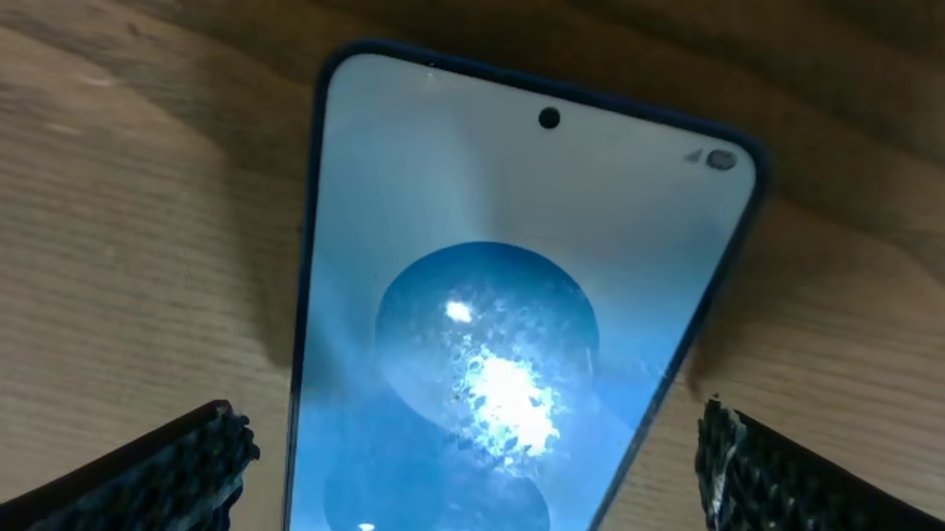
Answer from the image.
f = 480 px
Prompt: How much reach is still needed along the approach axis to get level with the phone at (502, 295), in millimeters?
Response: Around 8 millimeters forward.

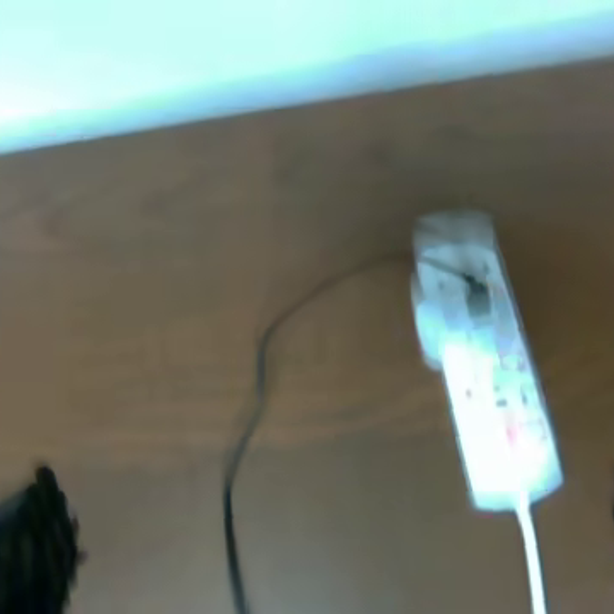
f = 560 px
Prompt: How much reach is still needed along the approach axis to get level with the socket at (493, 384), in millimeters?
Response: Around 275 millimeters forward.

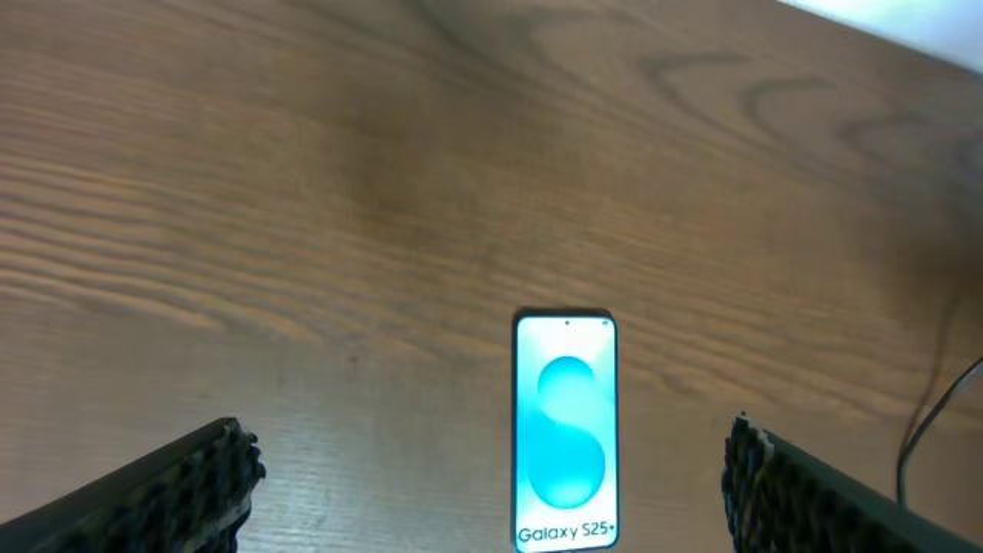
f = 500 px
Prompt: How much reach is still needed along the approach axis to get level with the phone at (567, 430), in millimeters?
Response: Around 188 millimeters forward.

